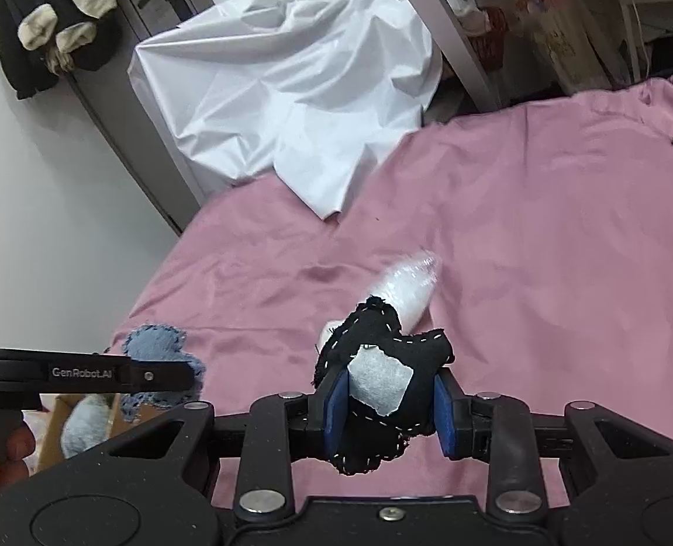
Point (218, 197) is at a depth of 80 centimetres.
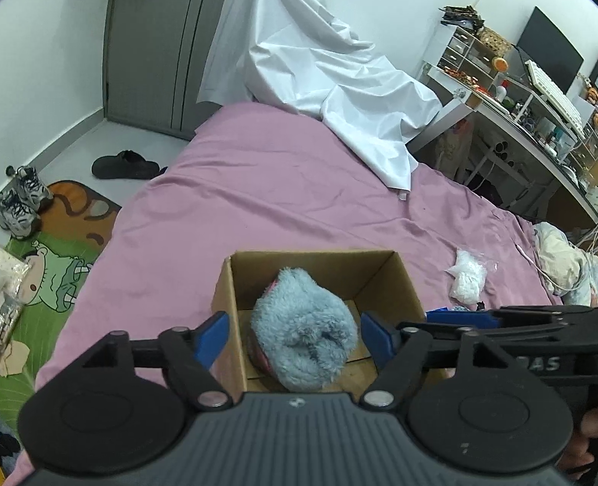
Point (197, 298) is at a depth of 27 centimetres.
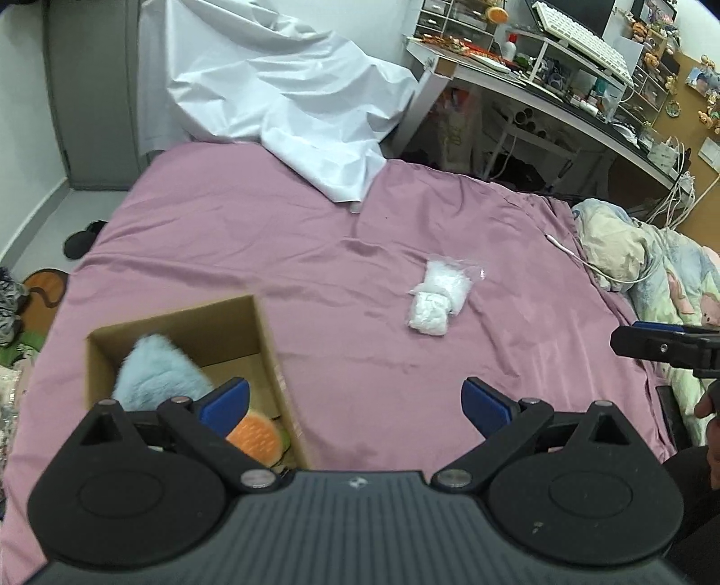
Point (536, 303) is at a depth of 46 centimetres.
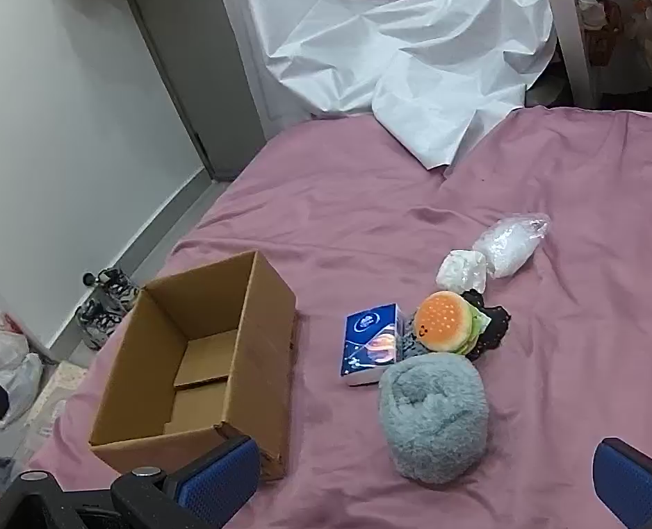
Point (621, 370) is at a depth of 37 centimetres.
